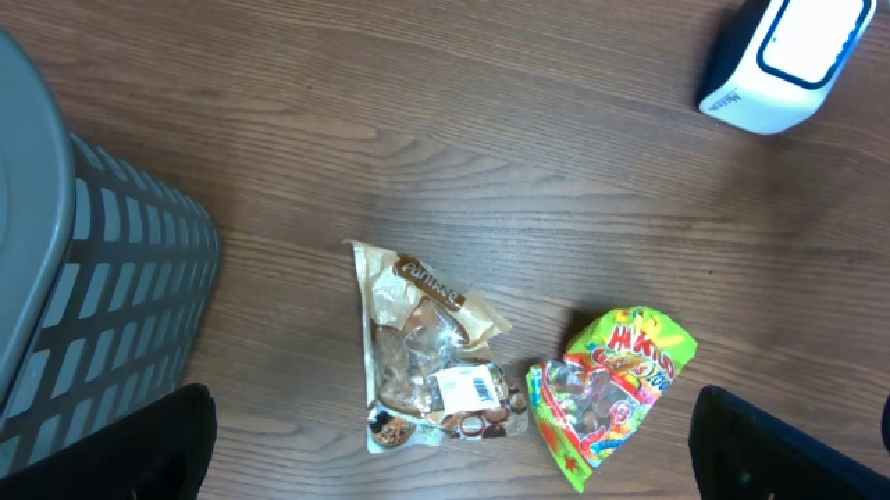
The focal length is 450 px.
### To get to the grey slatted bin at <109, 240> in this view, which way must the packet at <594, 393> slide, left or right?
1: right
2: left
2: left

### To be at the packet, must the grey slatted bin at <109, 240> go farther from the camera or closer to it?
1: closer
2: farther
2: farther

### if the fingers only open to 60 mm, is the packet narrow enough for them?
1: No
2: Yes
1: No

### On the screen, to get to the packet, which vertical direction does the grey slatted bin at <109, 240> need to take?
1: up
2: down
2: down

